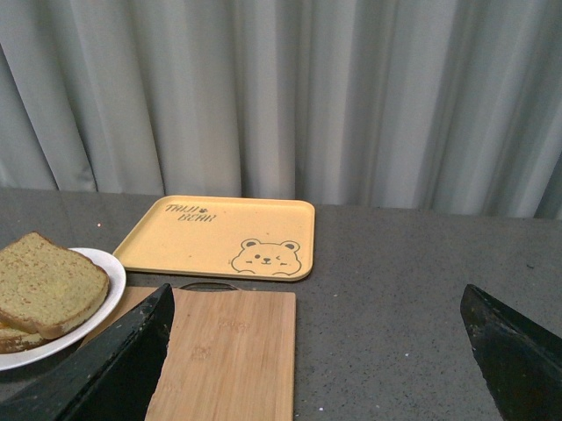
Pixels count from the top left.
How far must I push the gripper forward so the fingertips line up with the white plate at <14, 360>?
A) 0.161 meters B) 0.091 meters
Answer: A)
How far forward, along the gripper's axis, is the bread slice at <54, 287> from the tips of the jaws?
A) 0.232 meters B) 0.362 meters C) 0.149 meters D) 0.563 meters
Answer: A)
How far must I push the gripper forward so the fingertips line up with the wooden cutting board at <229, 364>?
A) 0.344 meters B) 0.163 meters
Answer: B)
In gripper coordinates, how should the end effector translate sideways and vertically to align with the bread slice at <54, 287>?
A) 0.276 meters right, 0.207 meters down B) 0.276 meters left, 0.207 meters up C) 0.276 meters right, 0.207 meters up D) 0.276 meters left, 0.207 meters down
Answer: D)
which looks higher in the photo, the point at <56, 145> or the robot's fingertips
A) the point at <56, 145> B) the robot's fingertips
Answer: A)
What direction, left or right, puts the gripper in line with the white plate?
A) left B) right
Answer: A)
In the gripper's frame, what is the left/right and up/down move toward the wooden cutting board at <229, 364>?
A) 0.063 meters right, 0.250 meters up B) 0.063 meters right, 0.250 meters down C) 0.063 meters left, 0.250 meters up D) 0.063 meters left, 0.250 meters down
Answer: D)
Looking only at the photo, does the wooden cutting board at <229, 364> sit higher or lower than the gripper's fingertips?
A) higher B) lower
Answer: B)
